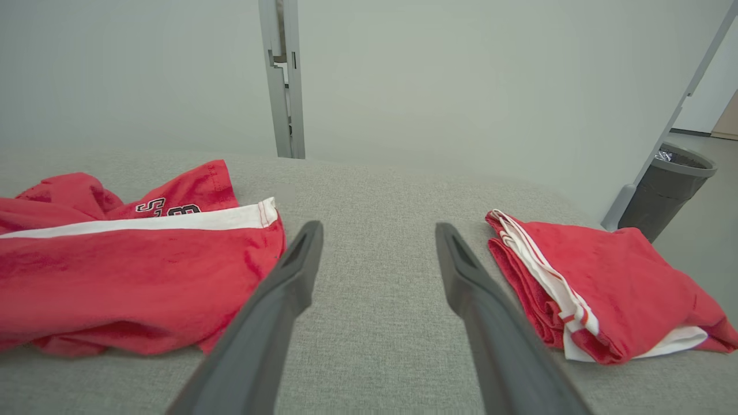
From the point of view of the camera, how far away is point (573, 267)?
0.251 m

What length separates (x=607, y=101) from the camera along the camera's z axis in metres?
0.681

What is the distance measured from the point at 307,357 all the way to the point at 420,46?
2.150ft

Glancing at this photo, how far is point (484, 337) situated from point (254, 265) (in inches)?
7.82

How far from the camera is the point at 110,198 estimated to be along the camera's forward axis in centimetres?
26.5

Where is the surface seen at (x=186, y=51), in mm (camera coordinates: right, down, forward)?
(-418, -355, 638)

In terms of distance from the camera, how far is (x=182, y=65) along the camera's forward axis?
0.654 metres

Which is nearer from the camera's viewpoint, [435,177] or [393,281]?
[393,281]

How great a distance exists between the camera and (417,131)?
72.9 centimetres

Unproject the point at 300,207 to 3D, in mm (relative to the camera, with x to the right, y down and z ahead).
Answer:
(-78, 2, 327)

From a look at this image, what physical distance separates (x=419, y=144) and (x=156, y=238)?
0.635 metres

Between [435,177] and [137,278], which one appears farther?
[435,177]

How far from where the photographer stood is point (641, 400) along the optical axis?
0.176 metres

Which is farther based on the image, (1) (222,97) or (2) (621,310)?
(1) (222,97)

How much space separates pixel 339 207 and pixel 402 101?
0.455 m

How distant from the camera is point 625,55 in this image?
62.6cm

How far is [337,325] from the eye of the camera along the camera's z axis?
0.209 m
